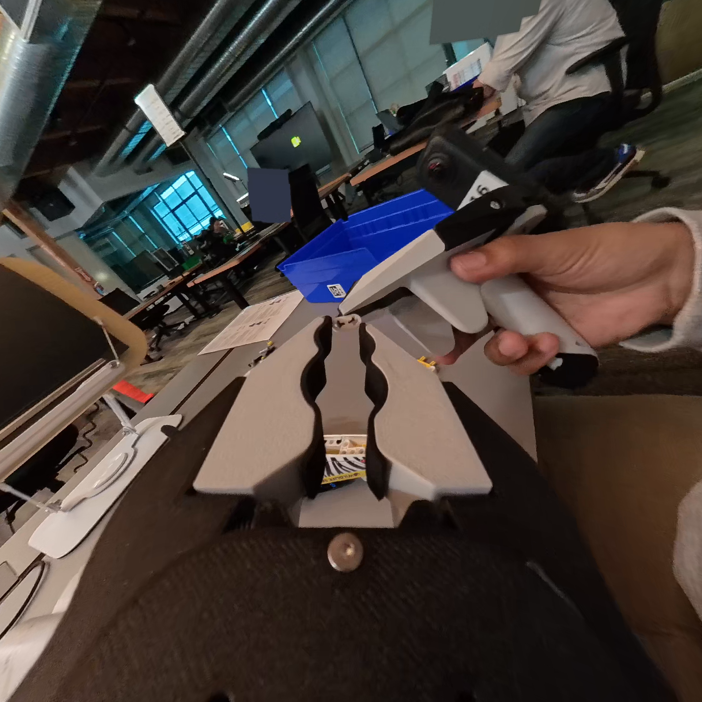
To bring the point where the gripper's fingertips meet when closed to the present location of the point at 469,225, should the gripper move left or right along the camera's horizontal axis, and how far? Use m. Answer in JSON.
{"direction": "right", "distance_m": 0.062}

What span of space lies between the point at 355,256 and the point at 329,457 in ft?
1.023

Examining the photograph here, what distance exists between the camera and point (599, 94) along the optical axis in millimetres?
1297

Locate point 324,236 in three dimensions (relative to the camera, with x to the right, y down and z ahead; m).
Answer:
(-0.061, -0.264, 0.679)

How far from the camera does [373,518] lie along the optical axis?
222 mm

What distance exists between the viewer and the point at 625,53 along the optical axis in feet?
4.211

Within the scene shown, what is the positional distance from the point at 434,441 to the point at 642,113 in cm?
221.2

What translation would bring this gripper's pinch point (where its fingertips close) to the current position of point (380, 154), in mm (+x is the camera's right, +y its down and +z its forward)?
(182, -1217, 1693)

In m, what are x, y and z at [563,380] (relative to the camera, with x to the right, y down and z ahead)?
(0.136, 0.019, 0.188)

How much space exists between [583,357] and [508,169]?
0.142 m

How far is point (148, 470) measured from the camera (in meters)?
0.067

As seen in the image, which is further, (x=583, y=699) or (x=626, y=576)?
(x=626, y=576)

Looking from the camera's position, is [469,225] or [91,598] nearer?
[91,598]

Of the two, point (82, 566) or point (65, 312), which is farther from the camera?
point (65, 312)

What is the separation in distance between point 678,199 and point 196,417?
7.475 feet

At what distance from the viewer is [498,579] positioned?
4.7 centimetres

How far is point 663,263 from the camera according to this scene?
15.4 cm

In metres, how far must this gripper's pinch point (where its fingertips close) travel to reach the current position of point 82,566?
0.450

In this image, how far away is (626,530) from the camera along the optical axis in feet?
0.652

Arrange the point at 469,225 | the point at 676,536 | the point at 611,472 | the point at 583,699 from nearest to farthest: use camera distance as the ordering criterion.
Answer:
the point at 583,699
the point at 469,225
the point at 676,536
the point at 611,472

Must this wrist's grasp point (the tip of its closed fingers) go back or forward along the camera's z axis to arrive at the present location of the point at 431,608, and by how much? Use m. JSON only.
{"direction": "back", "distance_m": 0.109}

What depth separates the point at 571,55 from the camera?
1.263 m

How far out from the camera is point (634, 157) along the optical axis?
56.99 inches

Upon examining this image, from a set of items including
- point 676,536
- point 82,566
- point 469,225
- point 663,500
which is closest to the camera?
point 469,225

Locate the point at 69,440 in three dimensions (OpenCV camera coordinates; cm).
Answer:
(-158.6, 50.1, 165.8)

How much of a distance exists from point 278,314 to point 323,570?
685 mm

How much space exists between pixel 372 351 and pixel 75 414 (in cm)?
46.8
